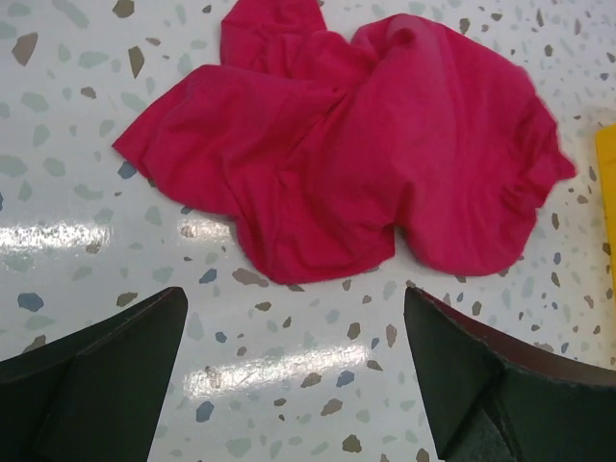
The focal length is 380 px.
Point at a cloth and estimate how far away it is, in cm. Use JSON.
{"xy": [328, 141], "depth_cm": 29.6}
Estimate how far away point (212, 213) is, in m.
0.30
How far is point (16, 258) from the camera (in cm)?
25.6
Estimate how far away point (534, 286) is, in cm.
42.7
